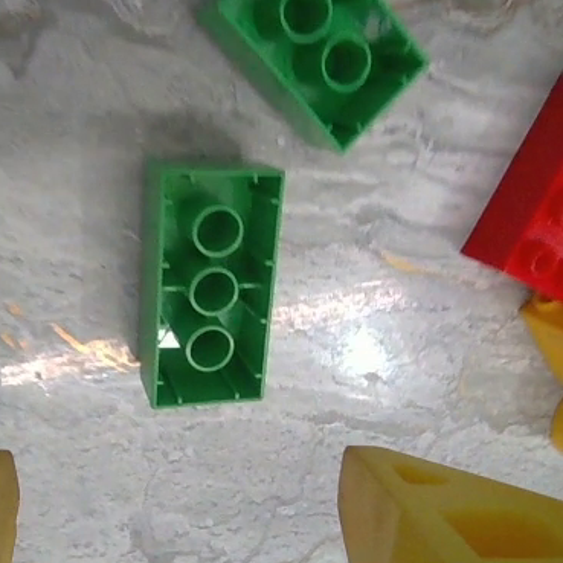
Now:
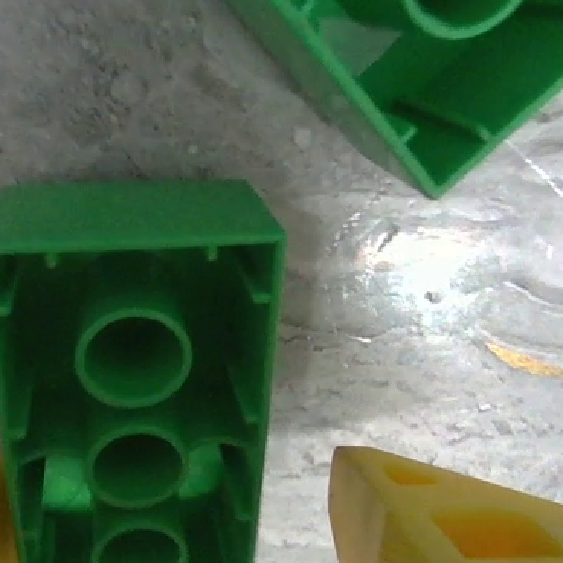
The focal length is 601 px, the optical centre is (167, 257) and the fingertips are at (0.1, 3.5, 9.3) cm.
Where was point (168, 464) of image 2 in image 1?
[229, 296]
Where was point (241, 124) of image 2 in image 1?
[253, 135]
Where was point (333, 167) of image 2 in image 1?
[296, 155]
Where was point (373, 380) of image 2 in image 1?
[322, 275]
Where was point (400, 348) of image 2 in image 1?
[335, 256]
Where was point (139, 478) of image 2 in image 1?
[215, 303]
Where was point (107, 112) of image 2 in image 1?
[192, 128]
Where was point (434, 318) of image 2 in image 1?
[351, 238]
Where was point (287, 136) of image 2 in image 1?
[274, 140]
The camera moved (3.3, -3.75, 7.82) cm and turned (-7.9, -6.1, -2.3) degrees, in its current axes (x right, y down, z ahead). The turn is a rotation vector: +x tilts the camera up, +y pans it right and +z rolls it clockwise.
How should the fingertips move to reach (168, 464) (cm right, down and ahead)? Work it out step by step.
Same point in image 1: (229, 296)
Lens distortion: small
With the camera's turn undone = (229, 296) rotated by (7.9, 6.1, 2.3) degrees = (295, 217)
Disparity in y = 217 − 464 = -247 px
Pixels from centre = 217 − 257 = -40 px
Depth = (focal length × move down − pixels from centre × move ahead) / disparity = (601 × (-3.75) − (-40) × 7.82) / (-247) = (-2253.75 − (-312.8)) / (-247) = -1940.95 / (-247) = 7.9 cm
Right of the camera = (x − centre x) × depth / focal length = (168 − 167) × 7.9 / 601 = 0.0 cm
Down from the camera = (y − centre y) × depth / focal length = (464 − 257) × 7.9 / 601 = 2.7 cm
Offset = (right, down, depth) − fingertips = (0.0, 2.7, 7.9) − (0.1, 3.5, 9.3) = (-0.1, -0.8, -1.4) cm
Between the fingers? maybe
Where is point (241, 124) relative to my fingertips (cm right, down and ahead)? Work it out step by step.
Same point in image 1: (253, 135)
Lens distortion: small
With the camera's turn undone = (253, 135) rotated by (7.9, 6.1, 2.3) degrees = (331, 47)
Disparity in x = 331 − 241 = 90 px
Pixels from centre = 331 − 167 = 164 px
Depth = (focal length × move right − pixels from centre × move ahead) / disparity = (601 × 3.3 − 164 × 7.82) / 90 = (1983.3 − 1282.48) / 90 = 700.82 / 90 = 7.8 cm
Right of the camera = (x − centre x) × depth / focal length = (241 − 167) × 7.8 / 601 = 1.0 cm
Down from the camera = (y − centre y) × depth / focal length = (124 − 257) × 7.8 / 601 = -1.7 cm
Offset = (right, down, depth) − fingertips = (1.0, -1.7, 7.8) − (0.1, 3.5, 9.3) = (0.9, -5.2, -1.5) cm
Between the fingers? no
